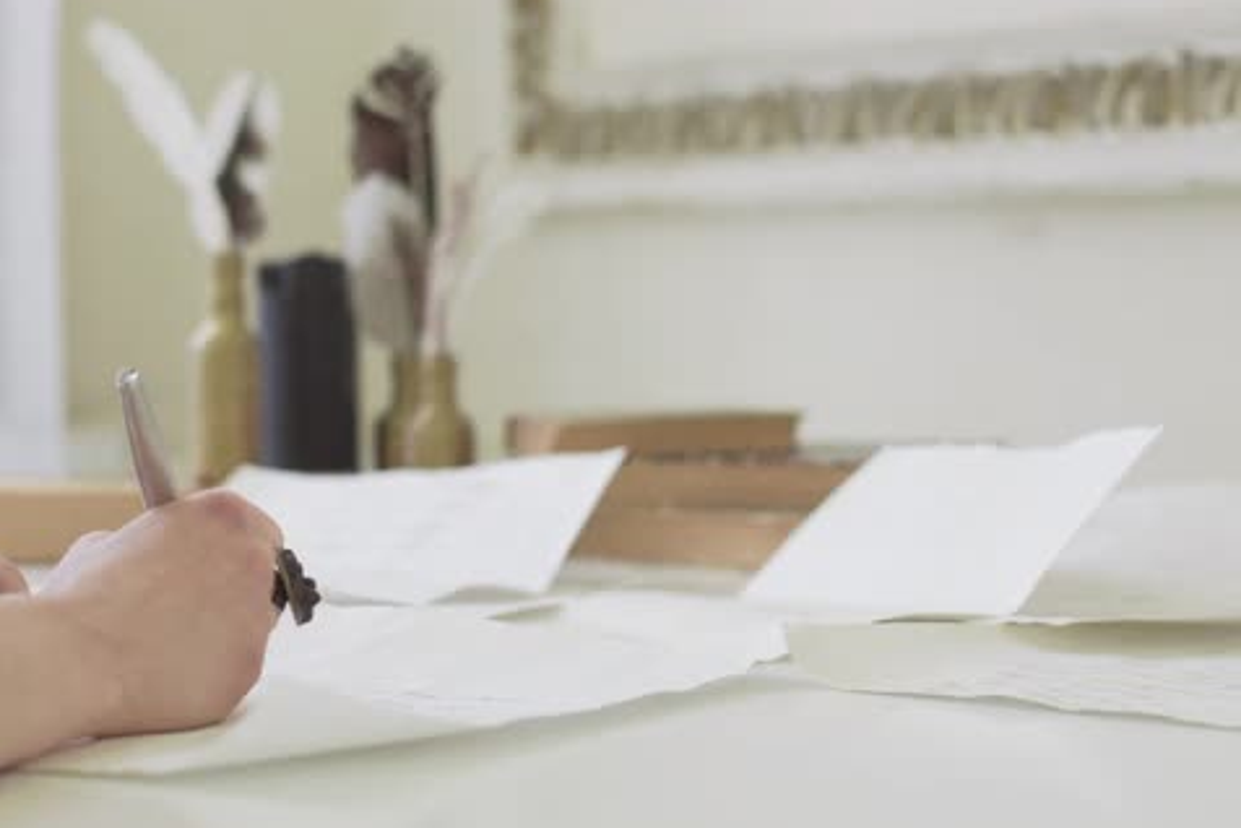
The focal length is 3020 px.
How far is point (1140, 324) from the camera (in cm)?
246.2
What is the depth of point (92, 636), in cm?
108.7
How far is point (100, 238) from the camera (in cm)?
266.2
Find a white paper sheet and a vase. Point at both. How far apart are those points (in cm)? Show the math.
White paper sheet: pixel (443, 680), depth: about 119.5 cm
Vase: pixel (225, 378), depth: about 198.8 cm
Offset in the image plane: about 20.0 cm
Depth offset = 198.8 - 119.5 = 79.3 cm
Total distance = sqrt(offset in the image plane^2 + depth offset^2) = sqrt(20.0^2 + 79.3^2) = 81.8 cm
